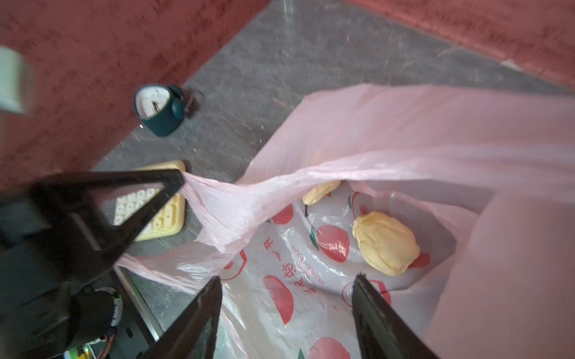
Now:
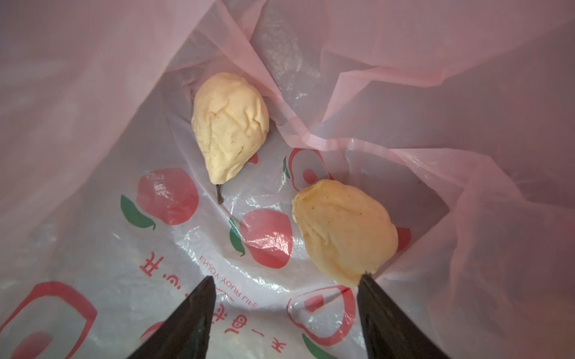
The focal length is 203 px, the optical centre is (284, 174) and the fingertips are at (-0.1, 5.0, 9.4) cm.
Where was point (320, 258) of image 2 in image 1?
[372, 253]
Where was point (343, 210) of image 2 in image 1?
[388, 228]
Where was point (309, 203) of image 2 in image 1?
[366, 222]
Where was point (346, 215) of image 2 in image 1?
[390, 231]
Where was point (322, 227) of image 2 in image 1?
[374, 235]
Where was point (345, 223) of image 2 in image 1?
[389, 234]
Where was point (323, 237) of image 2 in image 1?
[374, 240]
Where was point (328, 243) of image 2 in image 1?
[378, 245]
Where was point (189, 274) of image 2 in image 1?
[285, 255]
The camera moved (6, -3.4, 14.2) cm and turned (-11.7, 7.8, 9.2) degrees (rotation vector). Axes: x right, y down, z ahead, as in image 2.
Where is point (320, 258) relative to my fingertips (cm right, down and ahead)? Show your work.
In image 1: (372, 253)
Lens distortion: small
Without the rotation = (372, 253) rotated by (11.7, -7.8, -9.2) degrees = (345, 194)
Parallax in y = 194 - 258 = -64 px
Pixels from centre = 194 - 174 = 20 px
Depth = (focal length · move down - pixels from centre · move ahead) / parallax = (203 · (-3.4) - 20 · 14.2) / (-64) = (-690.2 - 284) / (-64) = -974.2 / (-64) = 15.2 cm
Right of the camera ≈ 2.7 cm
Down from the camera ≈ 6.0 cm
Offset = (right, down, depth) - fingertips = (2.7, 6.0, 15.2) - (-0.1, 5.0, 9.4) = (2.8, 1.0, 5.8) cm
Between the fingers? no
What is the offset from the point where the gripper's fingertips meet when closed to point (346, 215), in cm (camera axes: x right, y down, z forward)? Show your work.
In image 1: (390, 231)
Lens distortion: small
Without the rotation = (390, 231) rotated by (11.7, -7.8, -9.2) degrees = (359, 172)
Parallax in y = 172 - 215 = -43 px
Pixels from centre = 172 - 174 = -2 px
Depth = (focal length · move down - pixels from centre · move ahead) / parallax = (203 · (-3.4) - (-2) · 14.2) / (-43) = (-690.2 - (-28.4)) / (-43) = -661.8 / (-43) = 15.4 cm
Right of the camera ≈ 4.8 cm
Down from the camera ≈ 2.9 cm
Offset = (right, down, depth) - fingertips = (4.8, 2.9, 15.4) - (-0.1, 5.0, 9.4) = (4.9, -2.1, 6.0) cm
Between the fingers? no
